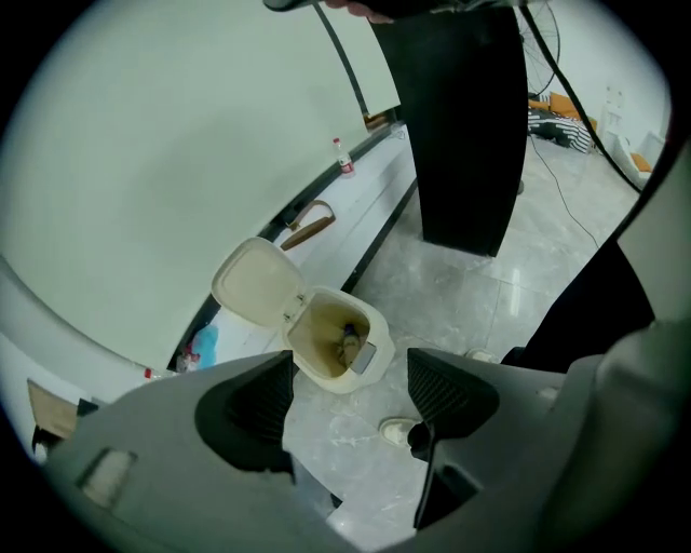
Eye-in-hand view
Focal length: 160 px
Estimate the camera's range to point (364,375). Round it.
About 29 centimeters from the camera.

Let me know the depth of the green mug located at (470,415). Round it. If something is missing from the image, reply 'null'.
null

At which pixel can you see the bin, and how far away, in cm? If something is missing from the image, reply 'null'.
(337,345), 66 centimeters

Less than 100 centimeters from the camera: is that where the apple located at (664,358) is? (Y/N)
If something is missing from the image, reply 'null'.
null

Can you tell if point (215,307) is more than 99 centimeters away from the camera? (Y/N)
N

